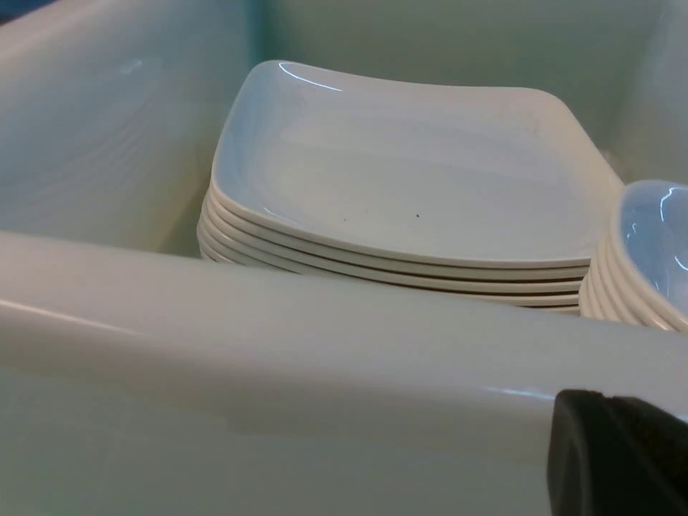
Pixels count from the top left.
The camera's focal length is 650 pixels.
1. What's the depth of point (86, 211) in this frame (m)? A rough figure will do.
It's 0.31m away.
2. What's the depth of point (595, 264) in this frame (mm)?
About 246mm from the camera.
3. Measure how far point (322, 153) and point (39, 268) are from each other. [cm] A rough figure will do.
28cm
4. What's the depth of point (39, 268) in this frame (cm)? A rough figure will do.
Looks like 15cm.
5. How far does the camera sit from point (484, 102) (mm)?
About 480mm.
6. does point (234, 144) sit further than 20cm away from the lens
yes
